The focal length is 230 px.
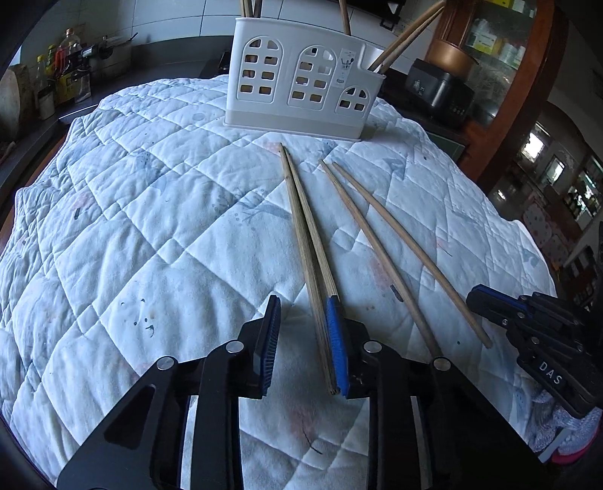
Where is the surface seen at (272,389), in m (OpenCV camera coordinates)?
(-0.016, 0.073, 0.100)

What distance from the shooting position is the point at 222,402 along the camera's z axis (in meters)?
0.050

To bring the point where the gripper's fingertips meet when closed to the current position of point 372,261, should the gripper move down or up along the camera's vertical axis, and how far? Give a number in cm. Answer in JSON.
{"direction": "up", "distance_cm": 2.2}

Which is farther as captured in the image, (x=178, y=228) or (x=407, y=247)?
(x=407, y=247)

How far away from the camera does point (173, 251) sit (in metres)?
0.134

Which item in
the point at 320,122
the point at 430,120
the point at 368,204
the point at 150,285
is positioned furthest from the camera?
the point at 430,120

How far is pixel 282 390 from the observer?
0.329 feet

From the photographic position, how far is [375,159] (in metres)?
0.280

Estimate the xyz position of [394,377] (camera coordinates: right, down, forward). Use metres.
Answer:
(0.029, 0.042, 0.061)

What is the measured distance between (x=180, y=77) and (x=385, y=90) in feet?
2.809

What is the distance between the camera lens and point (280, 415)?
9.2cm

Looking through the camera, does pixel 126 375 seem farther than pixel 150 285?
No

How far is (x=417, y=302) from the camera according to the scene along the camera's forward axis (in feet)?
0.503

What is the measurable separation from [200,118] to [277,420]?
1.071 ft

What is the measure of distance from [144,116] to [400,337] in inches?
16.10

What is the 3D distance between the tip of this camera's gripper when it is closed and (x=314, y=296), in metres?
0.009

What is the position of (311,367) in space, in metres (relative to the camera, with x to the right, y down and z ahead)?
(0.004, 0.066, 0.111)

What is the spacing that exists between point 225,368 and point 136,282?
9.4 cm

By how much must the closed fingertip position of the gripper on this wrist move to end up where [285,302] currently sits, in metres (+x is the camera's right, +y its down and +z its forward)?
(-0.011, 0.000, 0.002)

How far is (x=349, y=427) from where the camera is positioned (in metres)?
0.093

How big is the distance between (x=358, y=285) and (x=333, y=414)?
0.084m

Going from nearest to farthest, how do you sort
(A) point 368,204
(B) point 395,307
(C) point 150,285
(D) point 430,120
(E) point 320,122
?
(C) point 150,285, (B) point 395,307, (A) point 368,204, (E) point 320,122, (D) point 430,120

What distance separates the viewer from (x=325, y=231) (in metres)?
0.176

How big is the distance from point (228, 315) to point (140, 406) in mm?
78

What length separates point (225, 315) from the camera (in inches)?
4.67

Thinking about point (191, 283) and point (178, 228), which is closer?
point (191, 283)

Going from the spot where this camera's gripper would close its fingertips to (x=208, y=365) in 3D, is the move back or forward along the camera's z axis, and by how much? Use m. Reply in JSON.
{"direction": "back", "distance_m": 0.066}
